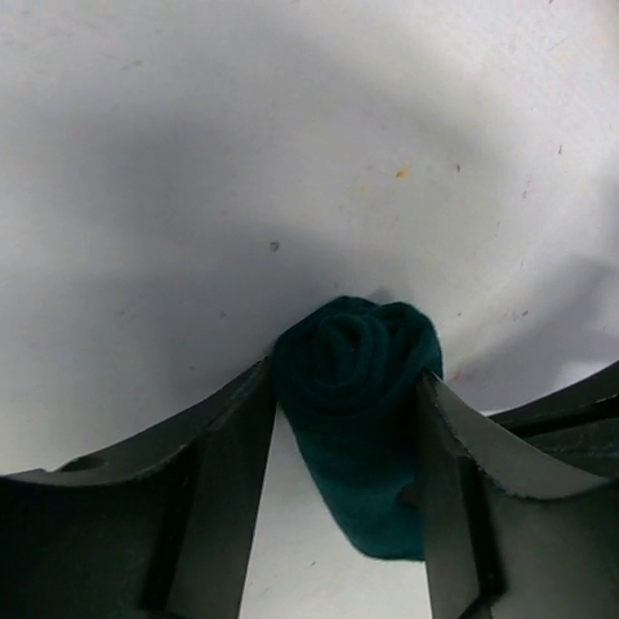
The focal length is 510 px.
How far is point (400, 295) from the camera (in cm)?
16.9
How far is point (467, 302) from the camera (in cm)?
19.0
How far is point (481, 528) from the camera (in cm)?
6.0
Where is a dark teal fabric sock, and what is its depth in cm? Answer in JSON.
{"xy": [348, 364], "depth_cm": 14.2}
